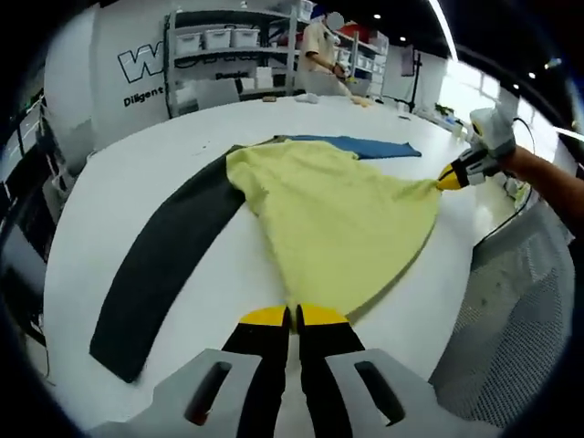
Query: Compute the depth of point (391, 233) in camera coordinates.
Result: Roughly 233 mm
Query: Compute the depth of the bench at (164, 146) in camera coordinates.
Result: Roughly 452 mm
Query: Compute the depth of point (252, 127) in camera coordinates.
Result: Roughly 552 mm
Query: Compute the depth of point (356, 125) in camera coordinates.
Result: Roughly 660 mm
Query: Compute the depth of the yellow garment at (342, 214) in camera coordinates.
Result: Roughly 251 mm
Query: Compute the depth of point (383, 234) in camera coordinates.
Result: Roughly 231 mm
